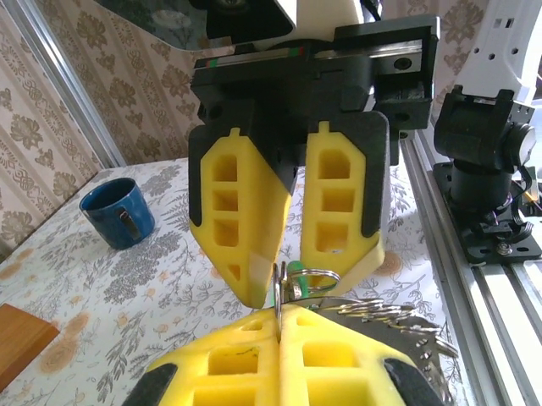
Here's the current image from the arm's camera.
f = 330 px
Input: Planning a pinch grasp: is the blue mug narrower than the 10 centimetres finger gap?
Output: Yep.
